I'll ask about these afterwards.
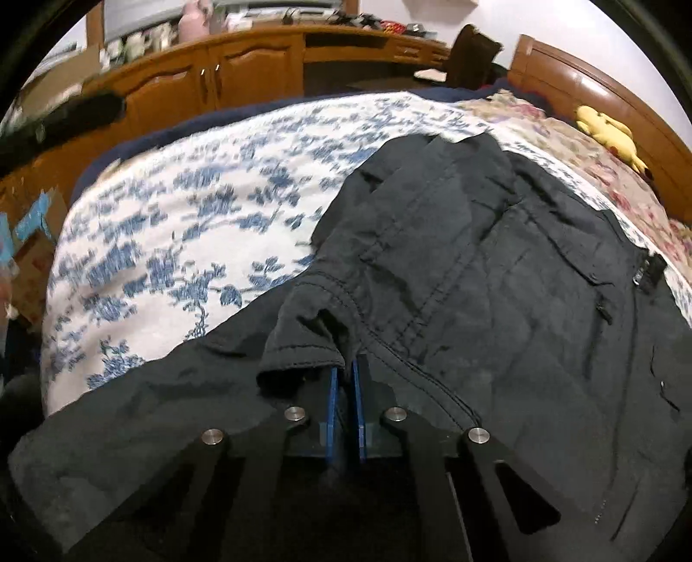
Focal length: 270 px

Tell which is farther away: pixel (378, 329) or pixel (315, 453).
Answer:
It's pixel (378, 329).
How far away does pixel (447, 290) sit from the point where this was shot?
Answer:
It's 147 mm away.
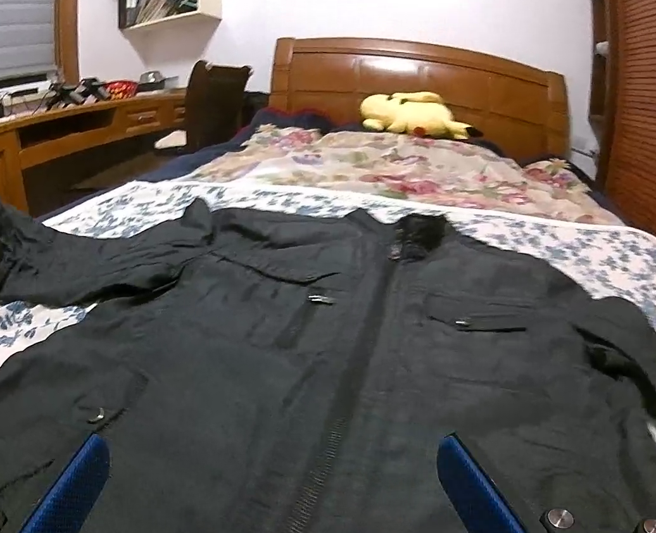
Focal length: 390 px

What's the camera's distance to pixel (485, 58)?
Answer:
It's roughly 1573 mm from the lens.
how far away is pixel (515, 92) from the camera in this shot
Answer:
Roughly 1569 mm from the viewpoint.
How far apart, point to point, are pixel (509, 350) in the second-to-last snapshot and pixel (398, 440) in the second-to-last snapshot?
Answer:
approx 110 mm
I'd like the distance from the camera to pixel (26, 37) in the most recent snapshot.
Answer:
1173 mm, roughly.
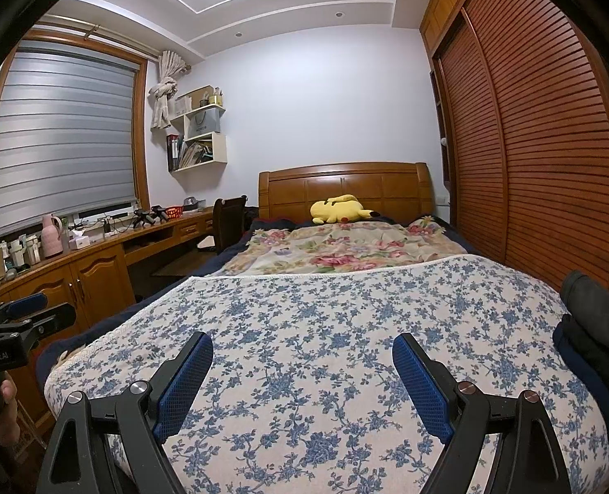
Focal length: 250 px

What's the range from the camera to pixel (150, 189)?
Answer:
It's roughly 1911 mm from the lens.
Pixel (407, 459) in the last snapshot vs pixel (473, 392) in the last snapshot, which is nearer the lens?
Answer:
Pixel (473, 392) in the last snapshot is the nearer one.
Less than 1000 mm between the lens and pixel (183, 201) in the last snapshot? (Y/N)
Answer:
N
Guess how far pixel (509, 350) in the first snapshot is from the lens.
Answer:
About 138 mm.
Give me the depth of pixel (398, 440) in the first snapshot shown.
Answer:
67 mm or so.
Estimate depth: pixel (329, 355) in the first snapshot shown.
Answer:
Depth: 103 mm.
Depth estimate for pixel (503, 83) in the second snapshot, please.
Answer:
The depth is 1573 mm.
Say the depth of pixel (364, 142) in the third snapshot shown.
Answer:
1954 mm.
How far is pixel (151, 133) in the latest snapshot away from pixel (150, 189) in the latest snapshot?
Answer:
Roughly 528 mm.
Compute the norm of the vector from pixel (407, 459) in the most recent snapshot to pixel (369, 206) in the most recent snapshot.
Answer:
Looks like 1864 mm.
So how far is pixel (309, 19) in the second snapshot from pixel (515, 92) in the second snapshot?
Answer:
Approximately 1052 mm.
